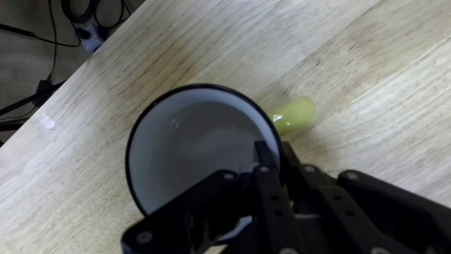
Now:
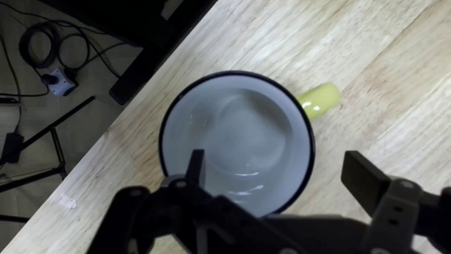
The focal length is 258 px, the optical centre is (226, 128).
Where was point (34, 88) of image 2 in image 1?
[69, 41]
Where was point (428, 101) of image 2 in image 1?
[415, 68]
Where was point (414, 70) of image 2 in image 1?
[405, 32]
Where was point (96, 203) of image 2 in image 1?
[71, 127]
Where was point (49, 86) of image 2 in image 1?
[81, 40]
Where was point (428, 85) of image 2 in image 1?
[418, 50]
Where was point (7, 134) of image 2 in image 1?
[40, 81]
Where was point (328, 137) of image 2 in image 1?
[299, 93]
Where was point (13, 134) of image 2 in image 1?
[45, 82]
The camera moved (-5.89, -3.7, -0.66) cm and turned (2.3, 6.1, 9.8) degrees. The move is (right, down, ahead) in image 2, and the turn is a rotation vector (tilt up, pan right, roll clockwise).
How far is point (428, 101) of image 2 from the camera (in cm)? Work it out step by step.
Match in image 1: (415, 68)
Lens distortion: small
With the camera's turn undone = (415, 68) rotated by (-2.3, -6.1, -9.8) degrees = (363, 56)
Disparity in x = 363 - 428 = -65 px
Pixels from centre = 363 - 226 = 137 px
Depth = (focal length * move right - pixels from centre * move ahead) / disparity = (258 * (-5.89) - 137 * (-0.66)) / (-65) = (-1519.62 - (-90.42)) / (-65) = -1429.2 / (-65) = 22.0 cm
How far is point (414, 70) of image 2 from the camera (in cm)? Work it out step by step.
Match in image 1: (405, 32)
Lens distortion: small
With the camera's turn undone = (405, 32) rotated by (-2.3, -6.1, -9.8) degrees = (349, 24)
Disparity in x = 349 - 414 = -65 px
Pixels from centre = 349 - 226 = 123 px
Depth = (focal length * move right - pixels from centre * move ahead) / disparity = (258 * (-5.89) - 123 * (-0.66)) / (-65) = (-1519.62 - (-81.18)) / (-65) = -1438.44 / (-65) = 22.1 cm
